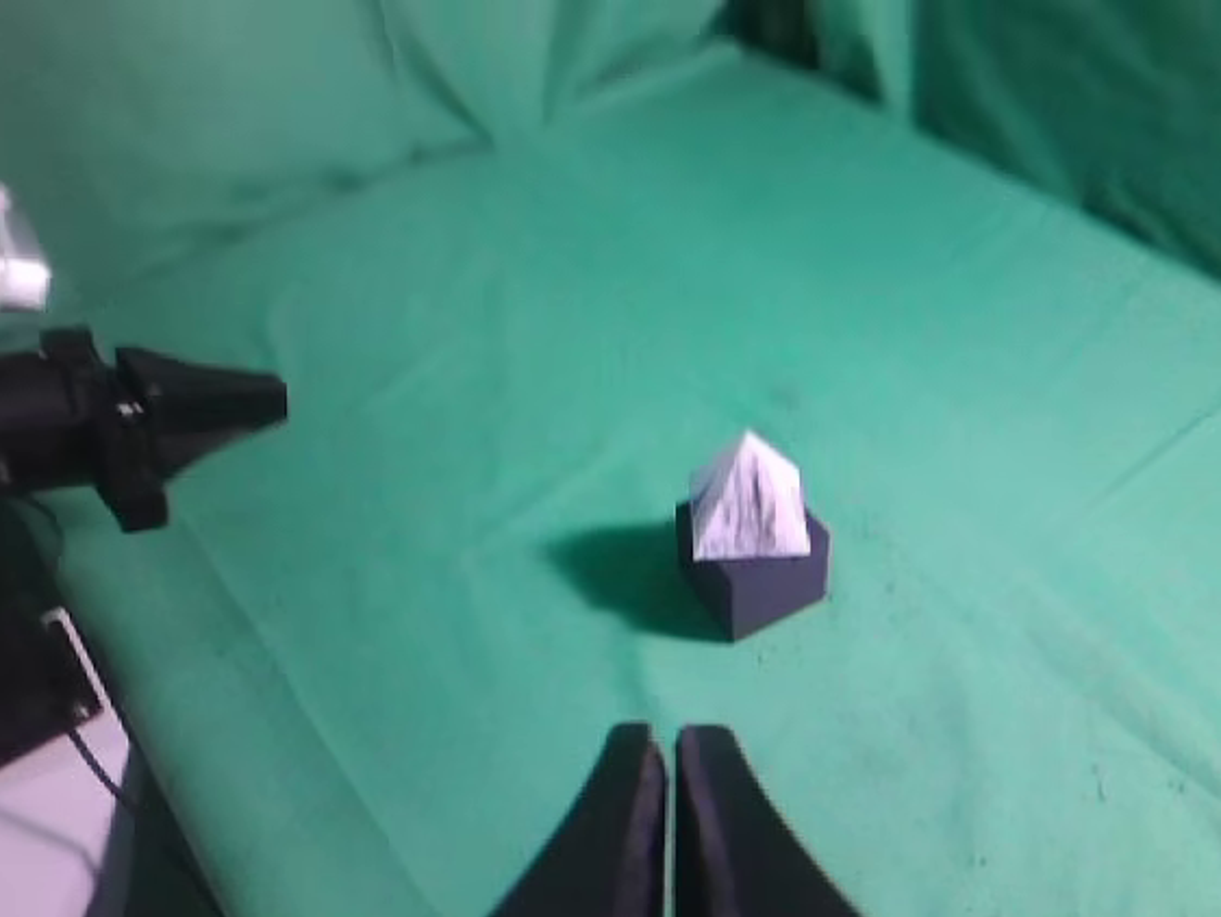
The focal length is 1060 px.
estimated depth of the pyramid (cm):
53.7
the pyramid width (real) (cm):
5.6
